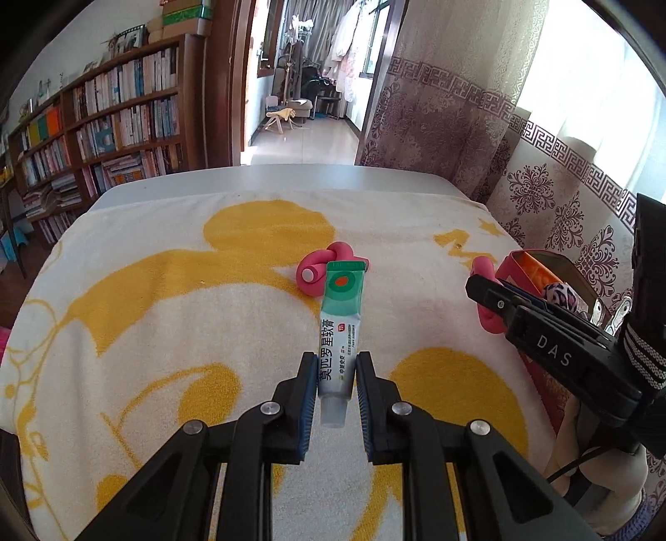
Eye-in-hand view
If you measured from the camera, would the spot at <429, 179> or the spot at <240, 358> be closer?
The spot at <240, 358>
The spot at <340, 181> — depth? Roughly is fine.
Roughly 41 centimetres
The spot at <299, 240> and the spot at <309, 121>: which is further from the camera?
The spot at <309, 121>
